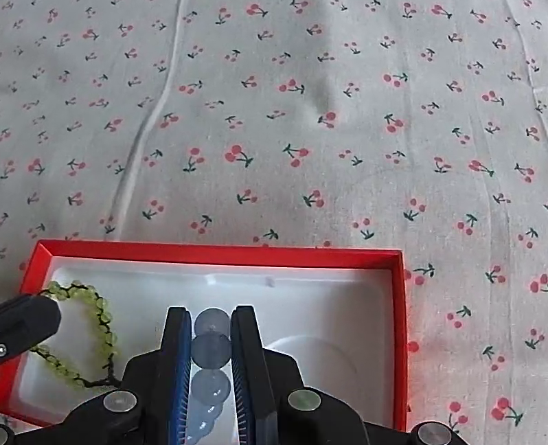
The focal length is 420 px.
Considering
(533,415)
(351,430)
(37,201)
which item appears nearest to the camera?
(351,430)

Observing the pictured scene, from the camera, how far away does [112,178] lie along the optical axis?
269 mm

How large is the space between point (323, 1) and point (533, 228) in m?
0.232

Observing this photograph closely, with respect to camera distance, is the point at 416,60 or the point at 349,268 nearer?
the point at 349,268

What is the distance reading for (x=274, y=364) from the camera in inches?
3.78

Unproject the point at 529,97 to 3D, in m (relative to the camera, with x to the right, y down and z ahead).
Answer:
(0.206, -0.094, 0.280)

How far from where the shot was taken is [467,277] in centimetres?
21.7

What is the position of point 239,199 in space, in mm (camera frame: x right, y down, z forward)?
(-21, -14, 252)

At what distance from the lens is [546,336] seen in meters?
0.193

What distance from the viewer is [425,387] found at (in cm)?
19.1

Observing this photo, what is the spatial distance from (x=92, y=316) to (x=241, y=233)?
9.7 centimetres

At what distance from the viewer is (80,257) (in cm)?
20.1

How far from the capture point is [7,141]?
298 millimetres

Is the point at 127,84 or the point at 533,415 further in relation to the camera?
the point at 127,84

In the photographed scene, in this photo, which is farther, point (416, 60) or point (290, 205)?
point (416, 60)

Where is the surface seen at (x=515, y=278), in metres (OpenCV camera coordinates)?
(0.139, 0.032, 0.212)

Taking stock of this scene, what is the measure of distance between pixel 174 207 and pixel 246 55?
0.463ft

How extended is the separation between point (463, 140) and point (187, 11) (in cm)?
25.0

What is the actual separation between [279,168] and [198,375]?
157mm

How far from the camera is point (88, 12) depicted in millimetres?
346

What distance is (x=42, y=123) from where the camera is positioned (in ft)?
1.004

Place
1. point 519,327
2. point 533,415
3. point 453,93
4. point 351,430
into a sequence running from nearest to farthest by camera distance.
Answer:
point 351,430 → point 533,415 → point 519,327 → point 453,93

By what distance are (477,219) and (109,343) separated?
210mm
